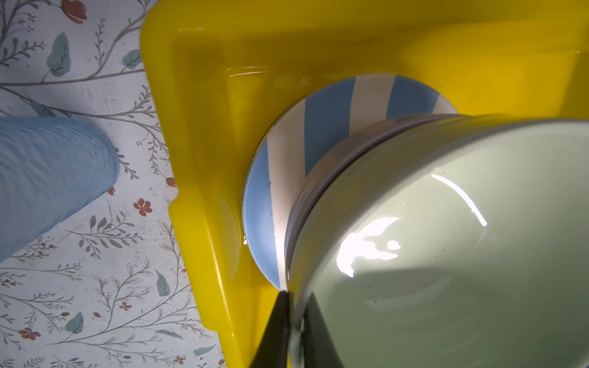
Are the jaws nearer the yellow plastic bin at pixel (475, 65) or the blue-white striped plate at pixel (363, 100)? Answer: The blue-white striped plate
